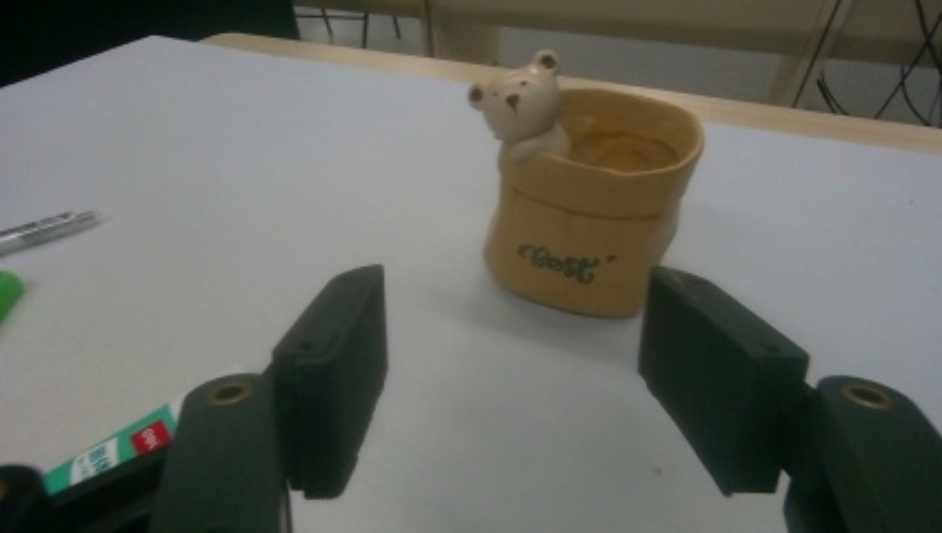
Operator: What's the grasp width for the tan pot? No need to be exact.
Robot: The real-world width of the tan pot is close to 7 cm.
